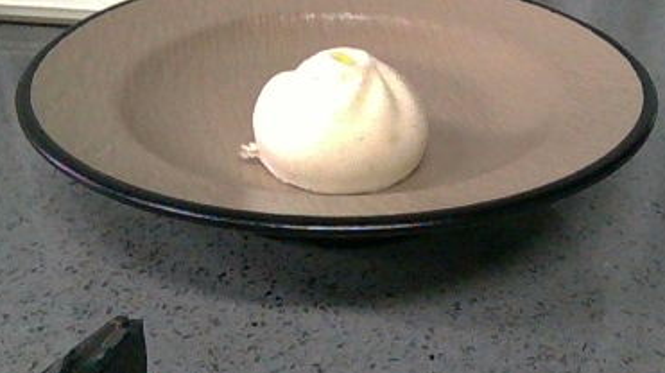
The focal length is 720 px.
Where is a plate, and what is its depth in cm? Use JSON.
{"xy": [137, 103], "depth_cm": 25.7}
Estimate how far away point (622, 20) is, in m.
0.471
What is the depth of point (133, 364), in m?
0.094
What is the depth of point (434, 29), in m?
0.327
